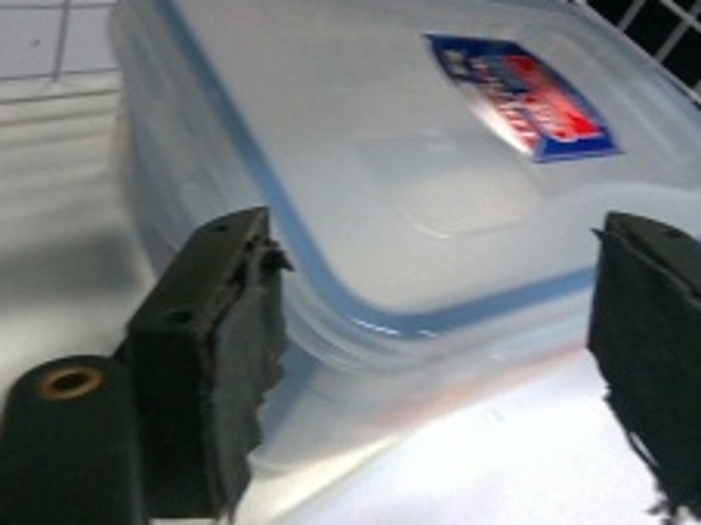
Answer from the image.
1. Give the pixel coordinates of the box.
(415, 149)
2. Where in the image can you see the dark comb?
I can't spot any dark comb.
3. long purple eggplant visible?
nope
